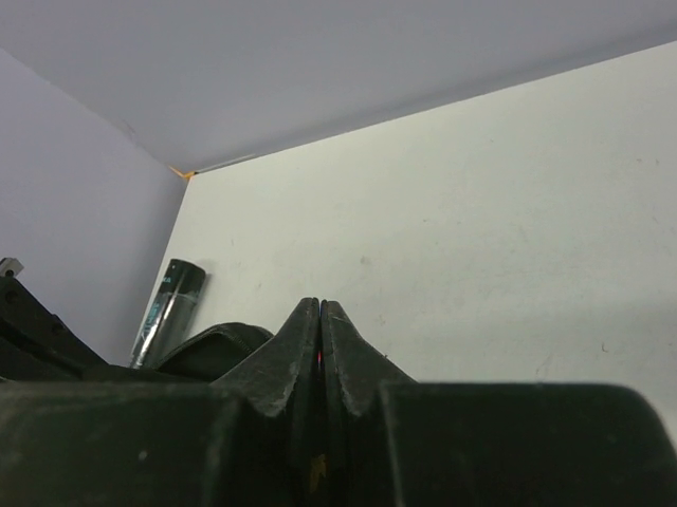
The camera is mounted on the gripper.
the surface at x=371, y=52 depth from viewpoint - 654 millimeters
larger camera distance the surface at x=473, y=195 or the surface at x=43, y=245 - the surface at x=43, y=245
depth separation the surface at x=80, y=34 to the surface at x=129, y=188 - 214 millimeters
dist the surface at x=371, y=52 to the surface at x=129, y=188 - 544 millimeters
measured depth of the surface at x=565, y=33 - 591 millimeters
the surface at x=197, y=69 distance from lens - 719 millimeters
